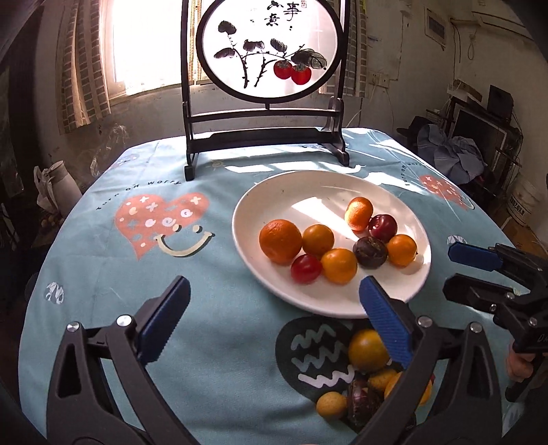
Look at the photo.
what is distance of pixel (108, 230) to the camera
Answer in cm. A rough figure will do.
24
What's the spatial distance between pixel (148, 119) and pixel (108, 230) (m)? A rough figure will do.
0.86
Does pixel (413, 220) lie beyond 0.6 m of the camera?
No.
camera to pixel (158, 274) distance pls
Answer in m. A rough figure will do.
0.21
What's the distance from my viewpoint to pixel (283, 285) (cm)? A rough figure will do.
20
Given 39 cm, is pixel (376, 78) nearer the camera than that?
No.
